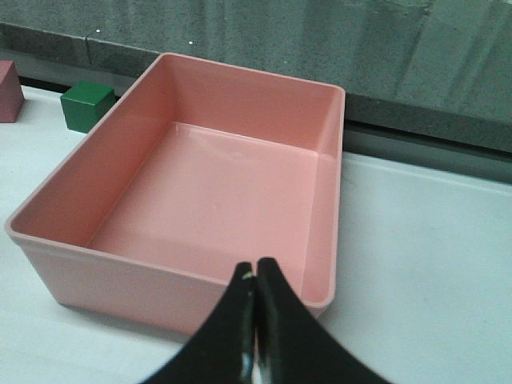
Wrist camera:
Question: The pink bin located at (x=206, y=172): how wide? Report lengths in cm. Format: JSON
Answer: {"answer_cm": 23.8}

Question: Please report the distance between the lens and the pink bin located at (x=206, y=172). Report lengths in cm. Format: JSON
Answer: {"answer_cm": 49.7}

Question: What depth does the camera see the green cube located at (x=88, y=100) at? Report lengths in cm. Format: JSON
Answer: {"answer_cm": 50.4}

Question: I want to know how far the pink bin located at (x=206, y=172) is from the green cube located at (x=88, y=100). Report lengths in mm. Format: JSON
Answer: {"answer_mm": 177}

